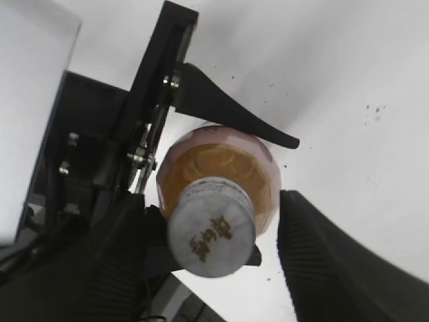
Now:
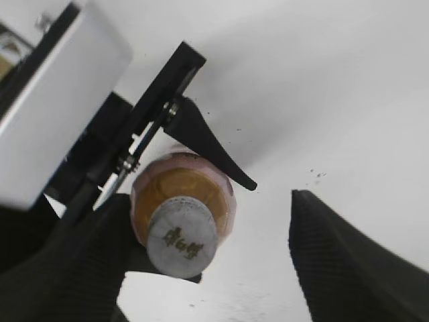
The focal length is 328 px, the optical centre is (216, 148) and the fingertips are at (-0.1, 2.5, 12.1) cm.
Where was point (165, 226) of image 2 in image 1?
[186, 219]
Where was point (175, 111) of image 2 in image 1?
[177, 83]
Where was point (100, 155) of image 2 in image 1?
[103, 157]
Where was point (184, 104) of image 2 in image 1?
[186, 73]
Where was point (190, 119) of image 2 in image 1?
[197, 87]
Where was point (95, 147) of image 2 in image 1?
[93, 149]
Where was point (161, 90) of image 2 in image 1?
[156, 63]
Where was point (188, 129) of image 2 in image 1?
[198, 100]
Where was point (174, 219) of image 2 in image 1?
[194, 210]
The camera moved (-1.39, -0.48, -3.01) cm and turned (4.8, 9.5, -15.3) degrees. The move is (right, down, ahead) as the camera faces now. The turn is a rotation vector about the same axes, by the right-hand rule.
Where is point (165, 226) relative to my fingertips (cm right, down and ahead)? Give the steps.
Same point in image 1: (186, 219)
Lens distortion: small
Without the rotation = (186, 219) rotated by (-4.8, -9.5, 15.3) degrees = (106, 232)
Disparity in x = 106 − 165 = -59 px
Pixels from centre = 106 − 216 = -110 px
Depth = (focal length × move right − pixels from centre × move ahead) ÷ disparity = (328 × (-1.39) − (-110) × (-3.01)) ÷ (-59) = (-455.92 − 331.1) ÷ (-59) = -787.02 ÷ (-59) = 13.3 cm
Right of the camera = (x − centre x) × depth ÷ focal length = (165 − 216) × 13.3 ÷ 328 = -2.1 cm
Down from the camera = (y − centre y) × depth ÷ focal length = (226 − 148) × 13.3 ÷ 328 = 3.2 cm
Offset = (right, down, depth) − fingertips = (-2.1, 3.2, 13.3) − (-0.1, 2.5, 12.1) = (-2.0, 0.7, 1.2) cm
Would closing now pinch that exact spot? maybe
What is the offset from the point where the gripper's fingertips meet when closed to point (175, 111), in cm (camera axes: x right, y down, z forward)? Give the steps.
Same point in image 1: (177, 83)
Lens distortion: small
Without the rotation = (177, 83) rotated by (-4.8, -9.5, 15.3) degrees = (137, 94)
Disparity in x = 137 − 175 = -38 px
Pixels from centre = 137 − 216 = -79 px
Depth = (focal length × move right − pixels from centre × move ahead) ÷ disparity = (328 × (-1.39) − (-79) × (-3.01)) ÷ (-38) = (-455.92 − 237.79) ÷ (-38) = -693.71 ÷ (-38) = 18.3 cm
Right of the camera = (x − centre x) × depth ÷ focal length = (175 − 216) × 18.3 ÷ 328 = -2.3 cm
Down from the camera = (y − centre y) × depth ÷ focal length = (111 − 148) × 18.3 ÷ 328 = -2.1 cm
Offset = (right, down, depth) − fingertips = (-2.3, -2.1, 18.3) − (-0.1, 2.5, 12.1) = (-2.2, -4.6, 6.2) cm
Would closing now pinch that exact spot? no
